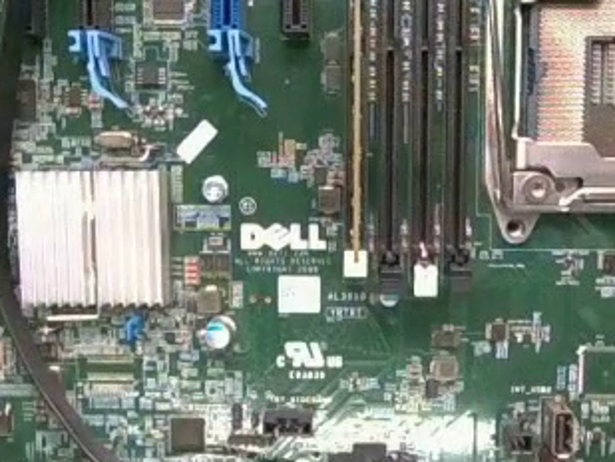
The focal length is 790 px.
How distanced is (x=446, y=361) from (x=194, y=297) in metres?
0.082

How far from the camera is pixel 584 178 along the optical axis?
0.765 ft

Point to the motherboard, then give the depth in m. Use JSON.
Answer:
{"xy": [494, 357], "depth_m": 0.244}

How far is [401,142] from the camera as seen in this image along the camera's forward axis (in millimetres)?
239

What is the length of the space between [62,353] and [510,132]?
156 millimetres

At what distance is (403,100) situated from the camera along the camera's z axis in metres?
0.238

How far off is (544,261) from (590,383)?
4.2 centimetres

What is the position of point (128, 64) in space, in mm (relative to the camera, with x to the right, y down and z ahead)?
(-55, -51, 244)

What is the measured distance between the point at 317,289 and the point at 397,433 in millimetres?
52

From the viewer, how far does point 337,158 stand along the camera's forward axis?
242mm

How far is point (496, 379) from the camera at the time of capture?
0.245m

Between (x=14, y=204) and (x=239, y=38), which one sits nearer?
(x=239, y=38)

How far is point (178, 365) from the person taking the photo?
249 millimetres

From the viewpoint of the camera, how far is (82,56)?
0.772 ft

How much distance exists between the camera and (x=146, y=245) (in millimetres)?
238

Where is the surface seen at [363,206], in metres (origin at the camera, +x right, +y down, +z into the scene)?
(0.017, -0.008, 0.241)
